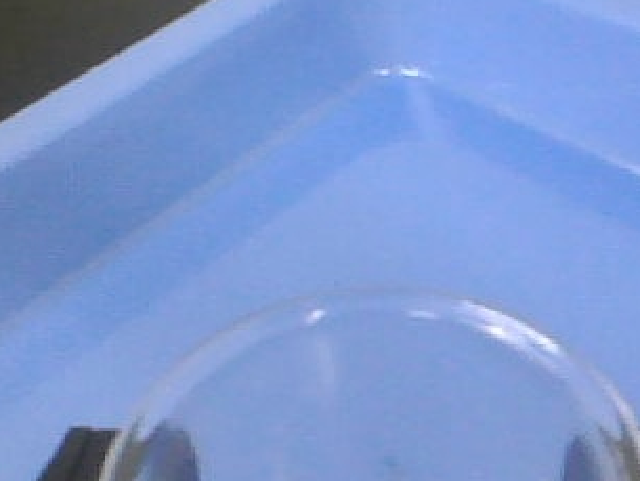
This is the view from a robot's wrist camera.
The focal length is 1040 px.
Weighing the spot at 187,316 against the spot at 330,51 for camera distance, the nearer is the spot at 187,316.
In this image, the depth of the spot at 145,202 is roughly 22.0 centimetres.
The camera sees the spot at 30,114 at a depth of 21.3 centimetres.
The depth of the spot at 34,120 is 21.1 centimetres.
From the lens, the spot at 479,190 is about 21.3 centimetres away.
